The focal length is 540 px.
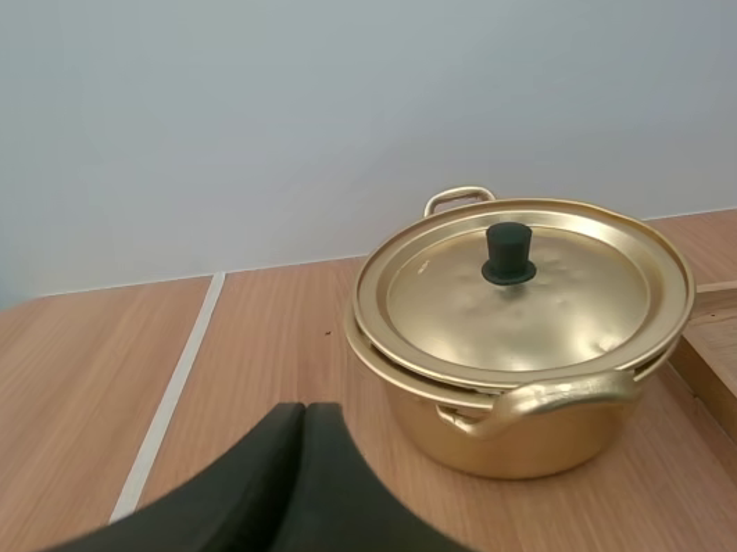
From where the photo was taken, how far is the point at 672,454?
0.265 metres

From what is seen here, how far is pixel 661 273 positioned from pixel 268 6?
32.0 cm

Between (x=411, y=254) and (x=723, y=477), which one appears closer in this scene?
(x=723, y=477)

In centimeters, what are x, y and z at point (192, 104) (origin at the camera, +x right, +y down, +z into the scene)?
(-14.0, -13.6, 42.9)

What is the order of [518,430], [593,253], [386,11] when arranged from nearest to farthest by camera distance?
1. [518,430]
2. [593,253]
3. [386,11]

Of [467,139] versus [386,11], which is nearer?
[386,11]

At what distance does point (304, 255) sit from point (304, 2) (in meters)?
0.208

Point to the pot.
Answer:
(522, 426)

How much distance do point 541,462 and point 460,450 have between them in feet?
0.124

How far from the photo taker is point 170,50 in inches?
16.09

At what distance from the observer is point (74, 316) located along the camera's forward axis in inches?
18.43

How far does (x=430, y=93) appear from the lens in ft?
1.409

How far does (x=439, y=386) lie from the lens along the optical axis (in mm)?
230

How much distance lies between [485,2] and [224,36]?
0.194 m

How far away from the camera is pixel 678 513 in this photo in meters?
0.237

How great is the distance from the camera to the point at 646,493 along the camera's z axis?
0.813ft

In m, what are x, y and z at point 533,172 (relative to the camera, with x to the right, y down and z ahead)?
(0.141, -0.088, 0.464)

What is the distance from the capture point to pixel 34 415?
1.165 ft
